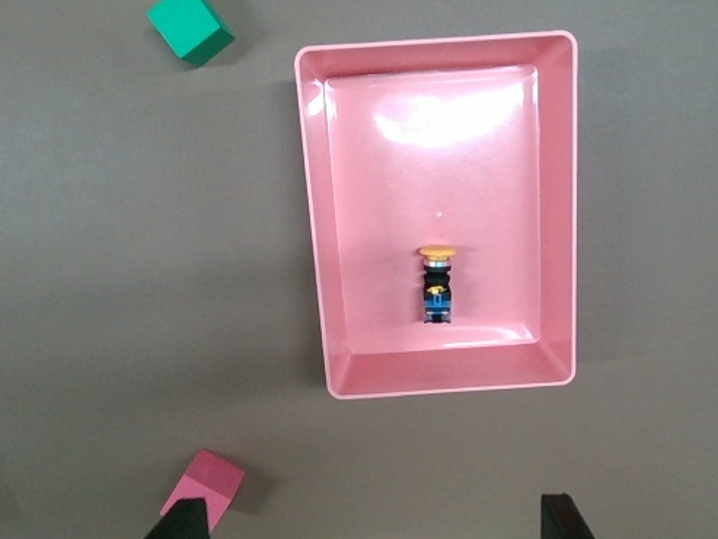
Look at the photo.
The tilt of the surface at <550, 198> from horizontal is 85°.
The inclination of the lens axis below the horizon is 78°.
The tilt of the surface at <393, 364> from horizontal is 86°.
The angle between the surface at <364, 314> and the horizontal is 0°.
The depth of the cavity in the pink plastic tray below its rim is 9.3 centimetres.
